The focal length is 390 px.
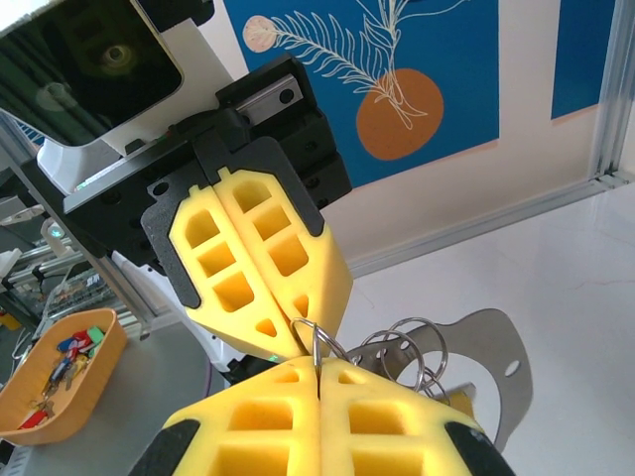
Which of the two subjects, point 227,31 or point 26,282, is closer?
point 227,31

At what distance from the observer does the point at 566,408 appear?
471mm

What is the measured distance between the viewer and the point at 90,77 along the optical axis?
0.322 ft

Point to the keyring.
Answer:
(316,338)

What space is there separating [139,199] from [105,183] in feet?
0.039

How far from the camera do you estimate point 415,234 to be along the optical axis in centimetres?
85.4

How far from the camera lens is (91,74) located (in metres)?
0.098

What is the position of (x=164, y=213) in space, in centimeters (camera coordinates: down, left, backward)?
(-0.8, 4.9, -12.5)

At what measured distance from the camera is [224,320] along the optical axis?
112 millimetres

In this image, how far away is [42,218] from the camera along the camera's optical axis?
1.154 metres

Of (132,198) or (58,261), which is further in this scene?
(58,261)

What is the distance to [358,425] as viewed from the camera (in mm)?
72

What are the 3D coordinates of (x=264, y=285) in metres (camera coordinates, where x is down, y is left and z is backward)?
(0.014, 0.015, -0.114)

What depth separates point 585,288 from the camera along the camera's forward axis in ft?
1.947

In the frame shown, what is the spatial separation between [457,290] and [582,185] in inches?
16.25

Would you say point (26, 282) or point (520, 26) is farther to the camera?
point (26, 282)

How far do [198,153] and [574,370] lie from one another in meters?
0.567

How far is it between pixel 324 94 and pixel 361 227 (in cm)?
28.5
